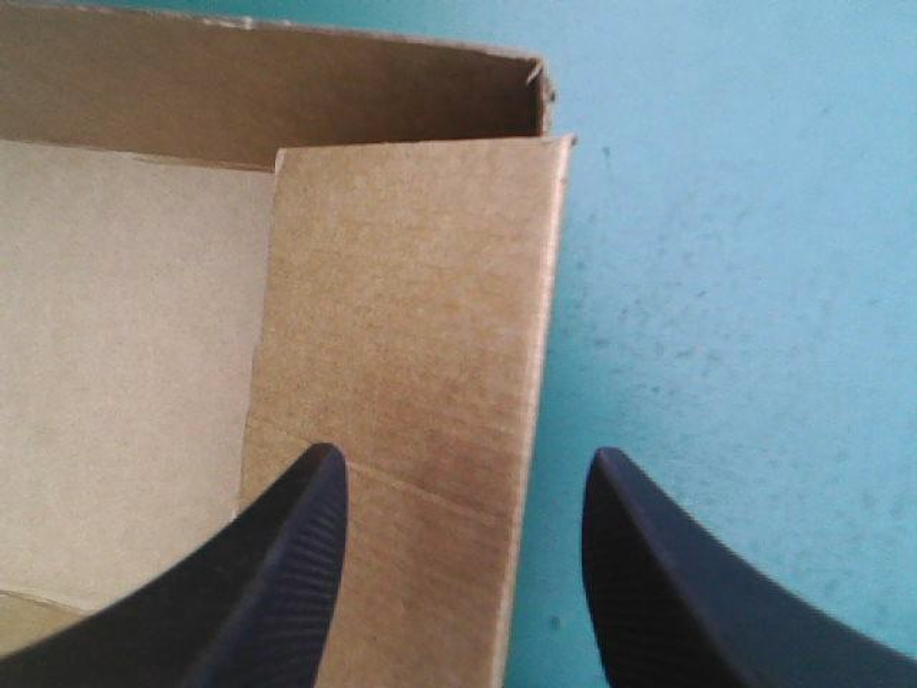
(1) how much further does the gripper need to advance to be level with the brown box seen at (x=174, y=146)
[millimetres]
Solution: 158 millimetres
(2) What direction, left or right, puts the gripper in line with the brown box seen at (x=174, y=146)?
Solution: left
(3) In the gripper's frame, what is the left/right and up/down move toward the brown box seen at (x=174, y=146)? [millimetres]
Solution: left 104 millimetres and up 38 millimetres
